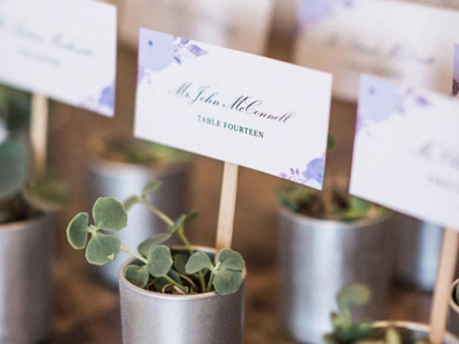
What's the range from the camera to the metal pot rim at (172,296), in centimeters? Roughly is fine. 48 cm.
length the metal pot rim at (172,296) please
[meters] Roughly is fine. 0.05 m.
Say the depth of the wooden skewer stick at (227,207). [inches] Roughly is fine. 20 in.
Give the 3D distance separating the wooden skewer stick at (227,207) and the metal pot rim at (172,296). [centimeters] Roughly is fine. 6 cm.
